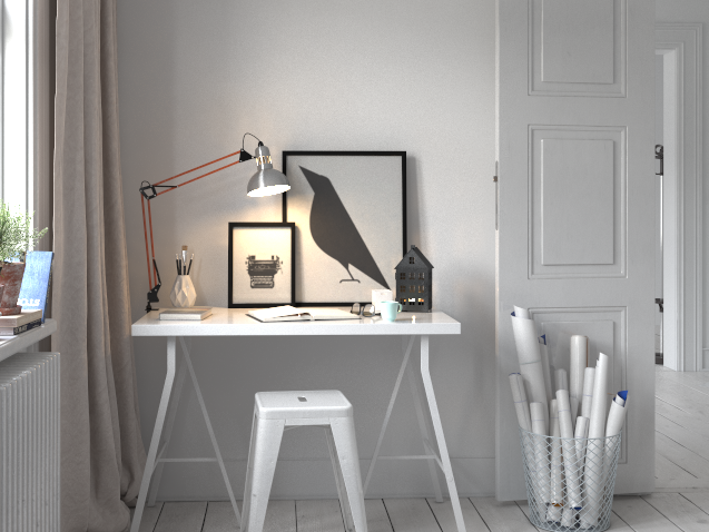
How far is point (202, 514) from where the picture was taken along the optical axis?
12.4 ft

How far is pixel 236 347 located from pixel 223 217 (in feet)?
1.71

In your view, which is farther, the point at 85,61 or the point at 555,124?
the point at 555,124

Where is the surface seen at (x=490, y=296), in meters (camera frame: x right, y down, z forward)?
(0.55, 0.12, 4.02)

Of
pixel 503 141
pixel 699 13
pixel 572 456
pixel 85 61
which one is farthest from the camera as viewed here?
pixel 699 13

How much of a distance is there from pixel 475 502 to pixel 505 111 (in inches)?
60.7

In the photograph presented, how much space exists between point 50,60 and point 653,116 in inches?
91.9

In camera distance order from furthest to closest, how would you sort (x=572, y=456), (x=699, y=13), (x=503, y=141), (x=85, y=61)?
(x=699, y=13)
(x=503, y=141)
(x=572, y=456)
(x=85, y=61)

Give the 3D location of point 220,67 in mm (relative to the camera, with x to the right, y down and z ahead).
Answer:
(-532, -791, 3885)

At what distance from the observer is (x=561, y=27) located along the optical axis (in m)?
3.86

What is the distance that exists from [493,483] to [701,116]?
4.12 meters

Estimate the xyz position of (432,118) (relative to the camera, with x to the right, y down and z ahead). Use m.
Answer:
(0.31, -0.59, 3.96)

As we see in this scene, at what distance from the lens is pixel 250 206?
393cm

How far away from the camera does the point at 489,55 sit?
396cm

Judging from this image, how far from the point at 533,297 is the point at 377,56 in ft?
3.74

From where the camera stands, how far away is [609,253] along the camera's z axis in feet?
13.0

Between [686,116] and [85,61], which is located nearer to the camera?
[85,61]

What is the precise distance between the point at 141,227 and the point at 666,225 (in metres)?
4.67

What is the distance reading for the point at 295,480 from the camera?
4.00 metres

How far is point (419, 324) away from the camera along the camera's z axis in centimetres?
332

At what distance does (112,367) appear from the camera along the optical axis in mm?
3642

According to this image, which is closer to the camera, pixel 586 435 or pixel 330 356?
pixel 586 435

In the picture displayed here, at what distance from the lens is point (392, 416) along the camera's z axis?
4014mm
